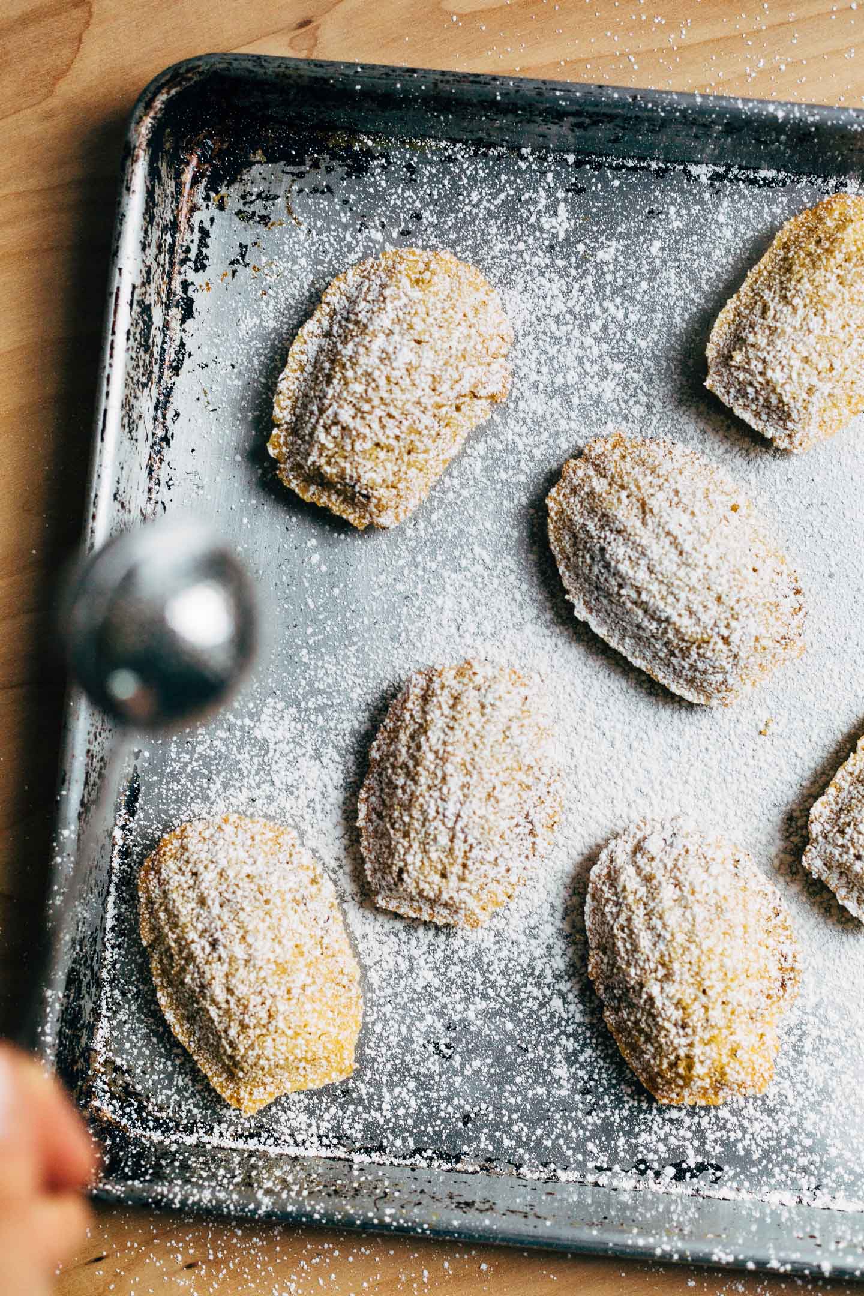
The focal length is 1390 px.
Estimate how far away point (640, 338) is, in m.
0.380
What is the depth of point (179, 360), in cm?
38.0
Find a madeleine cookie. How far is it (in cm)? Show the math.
Position in the image: (250, 957)
Opposite edges: (198, 819), (297, 1089)
Size in pixels = √((297 − 198)² + (1089 − 819)²) = 288 px
Real size ≈ 7.4 cm
Depth = focal length × real size / size in pixels = 1390 × 7.4 / 288 = 35.7 cm
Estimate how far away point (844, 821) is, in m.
0.362
